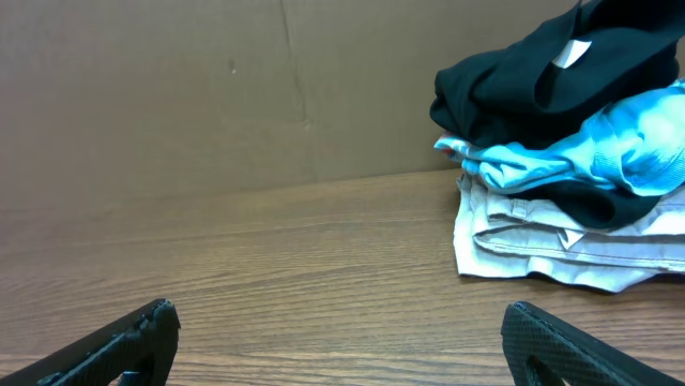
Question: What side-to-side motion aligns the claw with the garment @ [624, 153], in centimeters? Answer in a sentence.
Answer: Laterally, the garment @ [624, 153] lies away from the gripper tips by 23.3 cm right.

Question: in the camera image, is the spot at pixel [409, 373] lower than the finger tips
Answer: Yes.

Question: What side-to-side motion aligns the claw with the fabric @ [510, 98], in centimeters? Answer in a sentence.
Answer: Laterally, the fabric @ [510, 98] lies away from the gripper tips by 15.0 cm right.

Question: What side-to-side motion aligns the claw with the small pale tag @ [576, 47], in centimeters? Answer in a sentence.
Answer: Laterally, the small pale tag @ [576, 47] lies away from the gripper tips by 20.7 cm right.

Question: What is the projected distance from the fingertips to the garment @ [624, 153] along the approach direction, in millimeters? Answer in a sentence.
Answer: The approach depth from the fingertips to the garment @ [624, 153] is about 200 mm.

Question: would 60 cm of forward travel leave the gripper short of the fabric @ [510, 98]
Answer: no

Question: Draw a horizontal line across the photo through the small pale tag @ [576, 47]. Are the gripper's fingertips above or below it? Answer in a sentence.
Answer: In the photo, the gripper's fingertips are below the small pale tag @ [576, 47].

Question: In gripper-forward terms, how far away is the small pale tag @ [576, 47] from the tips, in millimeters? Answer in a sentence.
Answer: The forward offset of the small pale tag @ [576, 47] from the gripper's fingertips along the tool axis is 257 mm.

